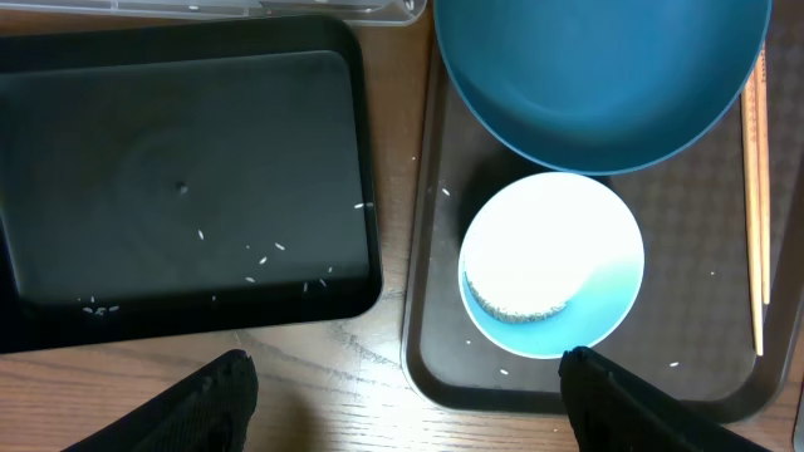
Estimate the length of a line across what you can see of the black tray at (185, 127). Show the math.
Real size ≈ 20.4 cm
Edge pixels: (169, 27), (192, 332)
Size in pixels = √((192 − 169)² + (332 − 27)²) = 306 px
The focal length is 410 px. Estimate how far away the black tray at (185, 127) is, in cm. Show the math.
Depth = focal length × real size / size in pixels = 410 × 20.4 / 306 = 27.3 cm
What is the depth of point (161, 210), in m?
0.286
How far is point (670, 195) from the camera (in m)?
0.301
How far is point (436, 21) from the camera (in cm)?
23.4
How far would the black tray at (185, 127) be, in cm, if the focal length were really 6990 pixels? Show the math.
Depth = focal length × real size / size in pixels = 6990 × 20.4 / 306 = 466.0 cm
